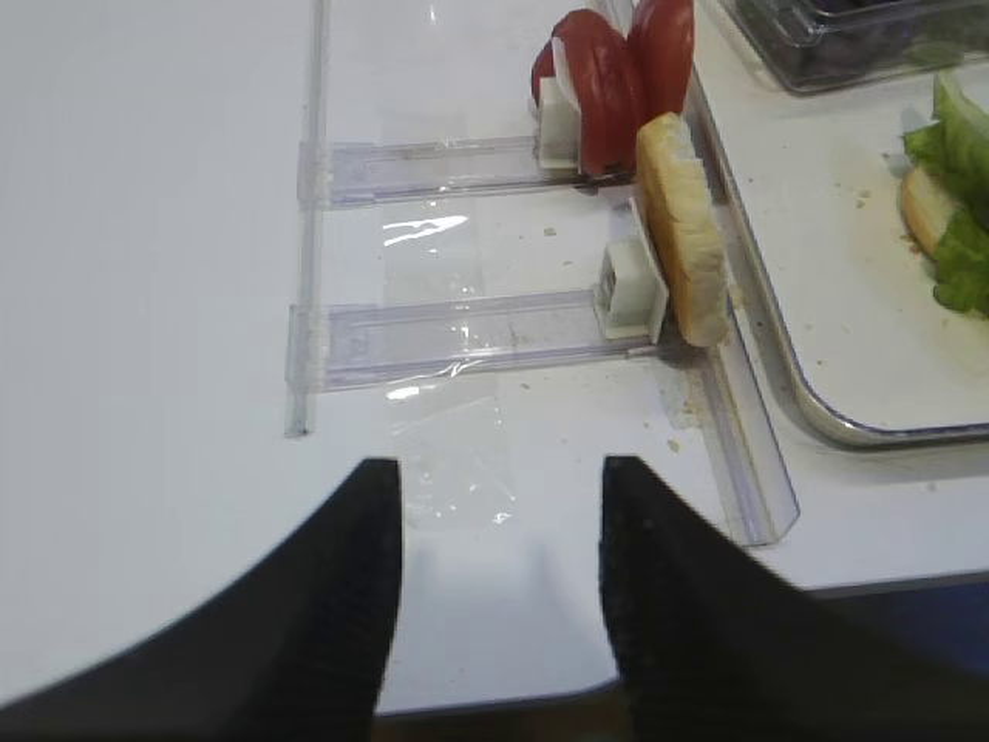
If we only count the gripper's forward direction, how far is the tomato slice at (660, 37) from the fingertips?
24.6 cm
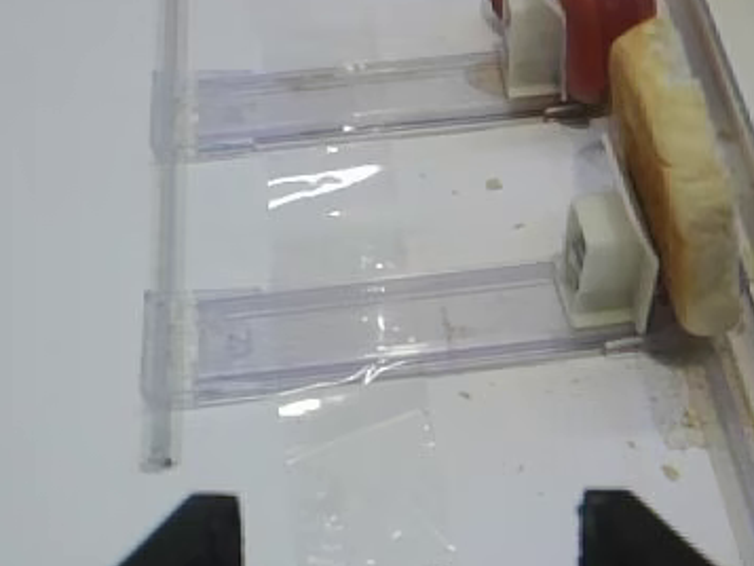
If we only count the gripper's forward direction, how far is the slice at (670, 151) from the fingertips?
14.9 cm
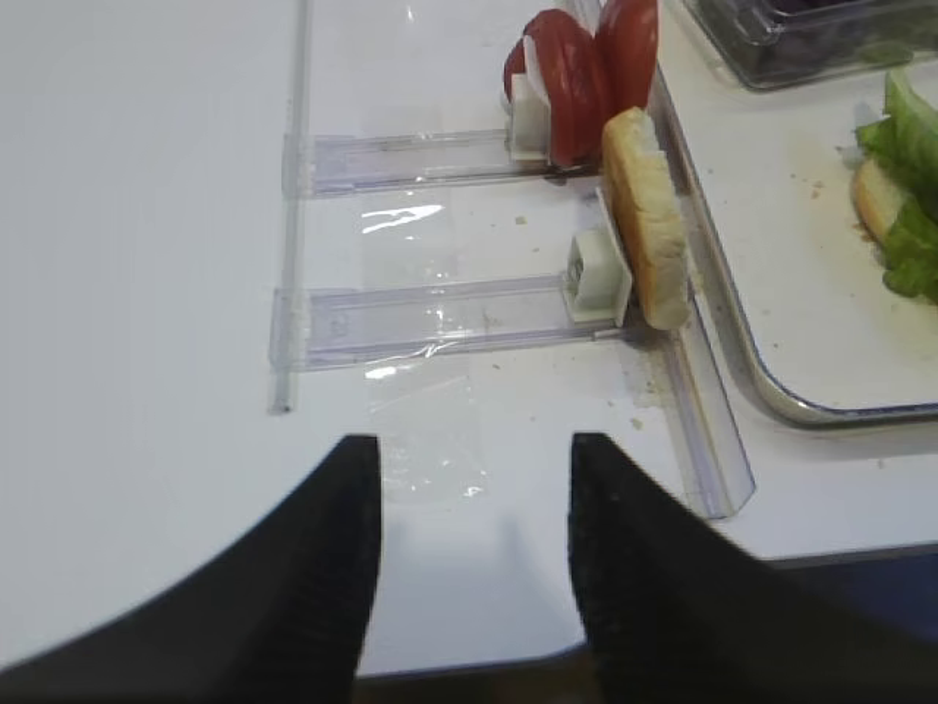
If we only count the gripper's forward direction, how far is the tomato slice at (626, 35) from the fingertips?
24.6 cm
